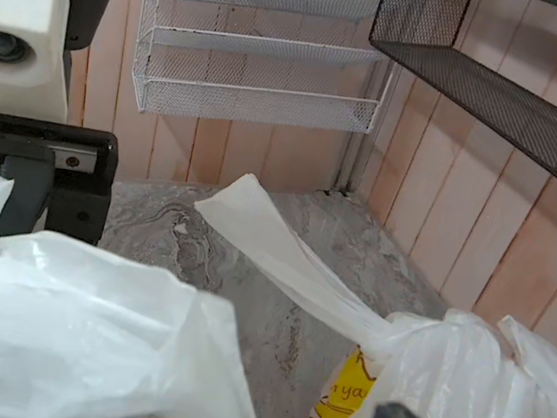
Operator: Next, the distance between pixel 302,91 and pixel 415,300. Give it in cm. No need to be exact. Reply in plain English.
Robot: The 3D distance between pixel 302,91 and pixel 415,300 comes to 29 cm.
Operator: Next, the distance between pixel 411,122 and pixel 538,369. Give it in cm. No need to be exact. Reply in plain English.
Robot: The 3D distance between pixel 411,122 and pixel 538,369 comes to 49 cm.
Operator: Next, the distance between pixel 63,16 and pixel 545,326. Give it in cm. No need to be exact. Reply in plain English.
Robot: The 3D distance between pixel 63,16 and pixel 545,326 comes to 63 cm.
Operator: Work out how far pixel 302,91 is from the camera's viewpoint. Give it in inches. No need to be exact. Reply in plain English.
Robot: In this image, the depth of pixel 302,91 is roughly 30 in.
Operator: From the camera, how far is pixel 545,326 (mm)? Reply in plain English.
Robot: The camera is separated from pixel 545,326 by 667 mm.
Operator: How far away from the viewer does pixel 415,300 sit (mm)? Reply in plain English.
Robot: The range from the camera to pixel 415,300 is 735 mm.
